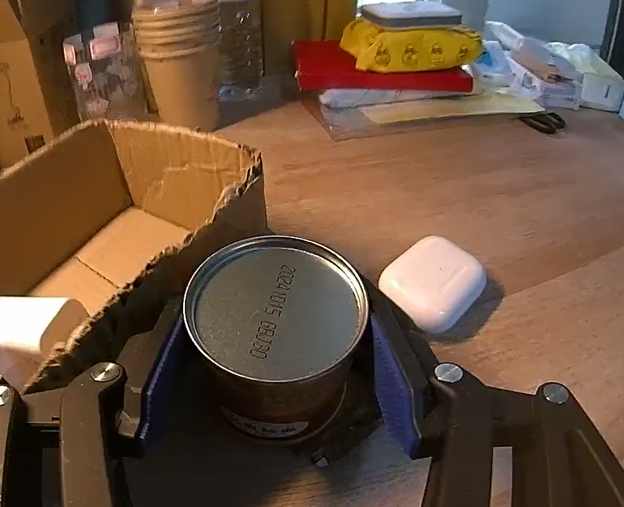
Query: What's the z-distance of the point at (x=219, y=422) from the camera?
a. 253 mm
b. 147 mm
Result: b
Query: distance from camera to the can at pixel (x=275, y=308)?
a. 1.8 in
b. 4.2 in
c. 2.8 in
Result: b
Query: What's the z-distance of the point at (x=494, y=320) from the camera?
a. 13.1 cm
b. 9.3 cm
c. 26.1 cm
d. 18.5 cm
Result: d
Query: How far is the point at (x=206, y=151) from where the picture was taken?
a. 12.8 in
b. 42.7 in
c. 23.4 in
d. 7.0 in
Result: d
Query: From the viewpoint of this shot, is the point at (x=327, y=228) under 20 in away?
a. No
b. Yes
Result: b
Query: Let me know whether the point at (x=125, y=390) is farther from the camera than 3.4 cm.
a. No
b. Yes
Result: b
